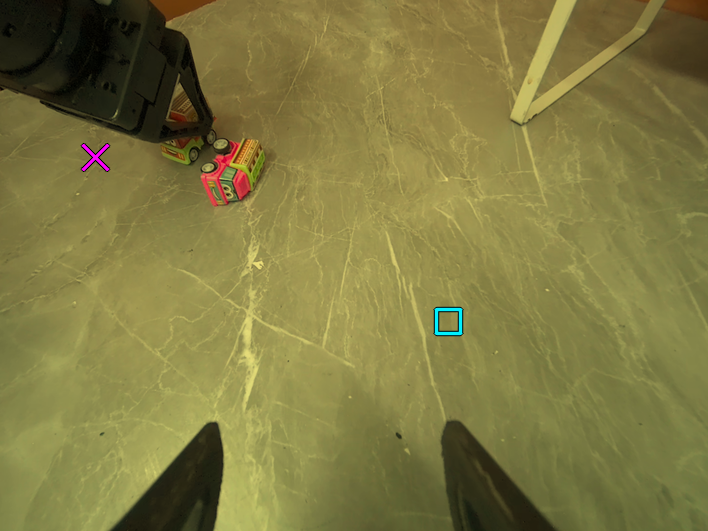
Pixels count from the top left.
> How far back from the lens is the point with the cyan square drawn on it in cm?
20.0 cm
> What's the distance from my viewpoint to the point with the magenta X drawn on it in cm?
28.2 cm
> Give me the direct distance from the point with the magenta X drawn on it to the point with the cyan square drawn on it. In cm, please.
32.9 cm
